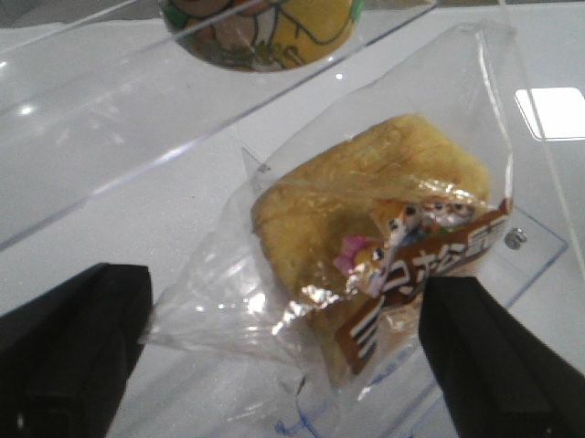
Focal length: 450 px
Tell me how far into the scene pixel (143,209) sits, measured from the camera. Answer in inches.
About 13.7 in.
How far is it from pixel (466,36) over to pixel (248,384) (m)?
About 0.416 m.
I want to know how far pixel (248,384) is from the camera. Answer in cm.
About 26.7 cm.
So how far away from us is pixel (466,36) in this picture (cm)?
About 48.3 cm.
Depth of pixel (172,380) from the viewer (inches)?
About 10.6 in.
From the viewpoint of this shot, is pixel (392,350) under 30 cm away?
Yes.
